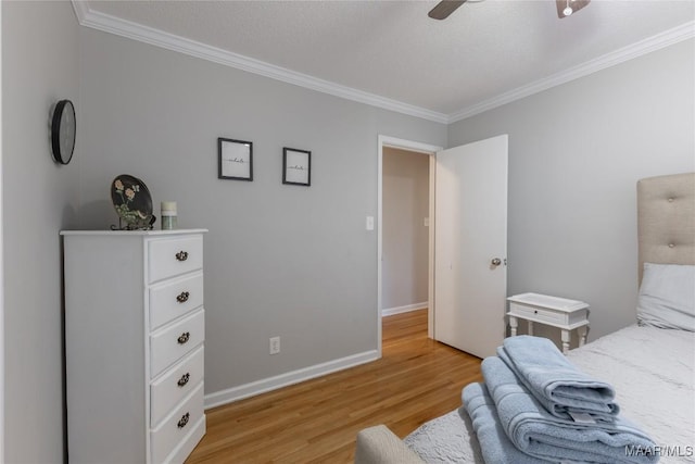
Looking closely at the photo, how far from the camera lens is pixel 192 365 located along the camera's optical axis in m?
1.76

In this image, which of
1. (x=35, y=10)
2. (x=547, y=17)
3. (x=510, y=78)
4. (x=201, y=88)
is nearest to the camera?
(x=35, y=10)

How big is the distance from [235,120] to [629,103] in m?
2.63

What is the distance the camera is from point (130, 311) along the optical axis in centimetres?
143

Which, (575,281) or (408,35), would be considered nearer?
(408,35)

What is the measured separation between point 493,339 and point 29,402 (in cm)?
291

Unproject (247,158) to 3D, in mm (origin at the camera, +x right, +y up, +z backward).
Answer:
(-698, 513, -2258)

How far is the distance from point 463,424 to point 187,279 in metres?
1.43

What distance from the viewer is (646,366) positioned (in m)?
1.23

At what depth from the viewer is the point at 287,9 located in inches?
67.8

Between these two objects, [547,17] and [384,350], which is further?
[384,350]

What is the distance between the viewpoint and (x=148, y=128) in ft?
6.36

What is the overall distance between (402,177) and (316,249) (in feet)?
7.90

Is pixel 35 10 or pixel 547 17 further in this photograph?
pixel 547 17

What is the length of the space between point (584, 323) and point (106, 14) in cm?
354

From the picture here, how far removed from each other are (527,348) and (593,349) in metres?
0.67

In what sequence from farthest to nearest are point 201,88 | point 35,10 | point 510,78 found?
1. point 510,78
2. point 201,88
3. point 35,10

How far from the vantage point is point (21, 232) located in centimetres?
108

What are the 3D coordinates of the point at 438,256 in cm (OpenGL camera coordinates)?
(92, -25, -331)

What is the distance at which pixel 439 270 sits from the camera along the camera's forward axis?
10.8ft

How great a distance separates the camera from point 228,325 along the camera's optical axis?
2213mm

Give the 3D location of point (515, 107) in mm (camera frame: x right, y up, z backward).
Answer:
(1445, 1075, -2797)

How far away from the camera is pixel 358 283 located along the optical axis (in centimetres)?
283
